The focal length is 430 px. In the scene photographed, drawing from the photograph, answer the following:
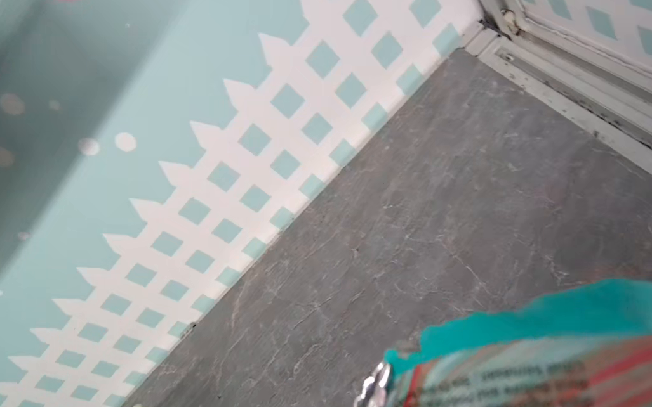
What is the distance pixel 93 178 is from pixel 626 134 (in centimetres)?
54.2

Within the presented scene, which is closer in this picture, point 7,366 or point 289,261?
point 289,261

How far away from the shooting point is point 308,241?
20.55 inches

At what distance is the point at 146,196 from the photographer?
1.825ft

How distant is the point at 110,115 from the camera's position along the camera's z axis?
1.647 feet

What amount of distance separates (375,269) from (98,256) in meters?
0.380

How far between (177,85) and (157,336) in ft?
1.202

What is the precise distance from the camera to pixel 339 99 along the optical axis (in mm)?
554

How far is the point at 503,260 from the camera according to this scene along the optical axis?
32.2cm

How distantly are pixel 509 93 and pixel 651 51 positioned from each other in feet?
0.372

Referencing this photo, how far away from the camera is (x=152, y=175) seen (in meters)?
0.545

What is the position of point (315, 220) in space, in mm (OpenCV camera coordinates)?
(-10, 21, 534)

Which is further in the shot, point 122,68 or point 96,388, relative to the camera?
point 96,388

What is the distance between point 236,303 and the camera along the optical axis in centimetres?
56.6

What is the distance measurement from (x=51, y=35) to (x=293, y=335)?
1.182ft

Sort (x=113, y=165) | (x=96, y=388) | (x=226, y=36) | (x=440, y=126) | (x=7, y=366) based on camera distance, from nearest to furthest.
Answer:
(x=440, y=126), (x=226, y=36), (x=113, y=165), (x=7, y=366), (x=96, y=388)

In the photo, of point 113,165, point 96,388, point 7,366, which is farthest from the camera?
point 96,388

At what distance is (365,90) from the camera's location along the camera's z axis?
556 millimetres

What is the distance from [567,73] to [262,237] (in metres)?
0.422

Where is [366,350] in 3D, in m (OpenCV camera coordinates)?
(0.038, 0.125, 0.373)

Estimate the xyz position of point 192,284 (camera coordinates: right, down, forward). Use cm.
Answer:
(-19.3, 11.4, 63.6)

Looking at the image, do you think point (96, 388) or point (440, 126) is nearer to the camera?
point (440, 126)

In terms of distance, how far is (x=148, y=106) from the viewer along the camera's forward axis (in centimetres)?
50.6
